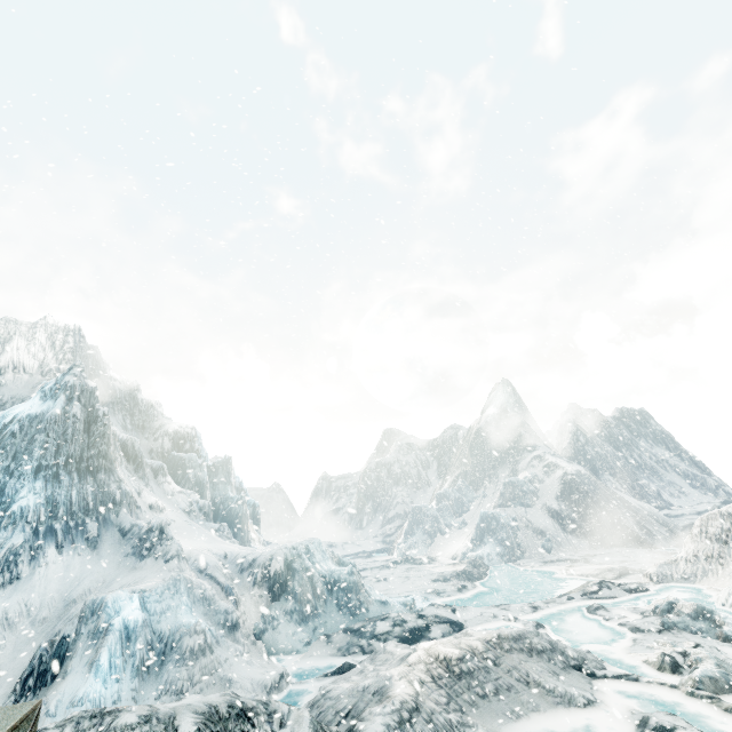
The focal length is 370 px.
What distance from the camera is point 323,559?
27.6 meters

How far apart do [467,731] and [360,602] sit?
14729 mm

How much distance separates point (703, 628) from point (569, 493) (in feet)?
126

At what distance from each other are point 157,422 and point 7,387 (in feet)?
48.2

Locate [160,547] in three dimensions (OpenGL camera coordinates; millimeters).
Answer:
(-12235, -10804, -21812)

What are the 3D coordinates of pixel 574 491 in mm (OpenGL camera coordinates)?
(30173, -18104, -52906)

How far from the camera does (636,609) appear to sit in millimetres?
21844

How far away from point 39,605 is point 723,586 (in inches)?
1635

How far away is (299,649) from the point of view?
20125 millimetres

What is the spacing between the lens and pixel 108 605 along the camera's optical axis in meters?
15.6

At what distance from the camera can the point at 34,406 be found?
2520cm

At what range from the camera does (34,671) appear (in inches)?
545

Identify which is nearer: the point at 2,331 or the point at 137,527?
the point at 137,527

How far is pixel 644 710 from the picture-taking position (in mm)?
12242

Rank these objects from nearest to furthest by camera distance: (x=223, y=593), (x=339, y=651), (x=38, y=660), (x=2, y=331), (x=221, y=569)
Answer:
1. (x=38, y=660)
2. (x=339, y=651)
3. (x=223, y=593)
4. (x=221, y=569)
5. (x=2, y=331)

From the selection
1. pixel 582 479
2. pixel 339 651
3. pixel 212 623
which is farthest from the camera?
pixel 582 479

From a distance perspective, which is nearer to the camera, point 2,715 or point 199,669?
point 2,715

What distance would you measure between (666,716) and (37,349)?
49230 millimetres

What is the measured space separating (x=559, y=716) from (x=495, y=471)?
201ft

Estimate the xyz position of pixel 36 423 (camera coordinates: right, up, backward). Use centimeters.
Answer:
(-2164, -379, -2400)

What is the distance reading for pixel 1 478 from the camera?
21.4 meters

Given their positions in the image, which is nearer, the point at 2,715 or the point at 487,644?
the point at 2,715

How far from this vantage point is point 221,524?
110 feet
